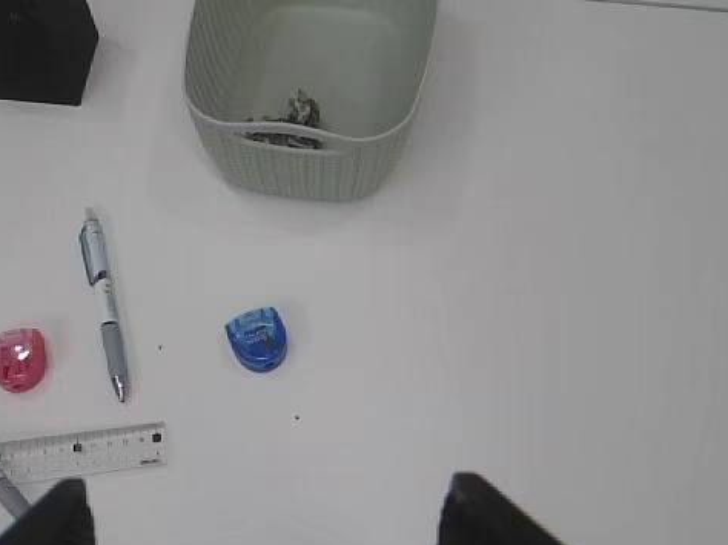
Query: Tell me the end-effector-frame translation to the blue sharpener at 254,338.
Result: 0.1 centimeters to the right, 12.7 centimeters down, 34.2 centimeters forward
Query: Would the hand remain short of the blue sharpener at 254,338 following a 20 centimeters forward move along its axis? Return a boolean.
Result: True
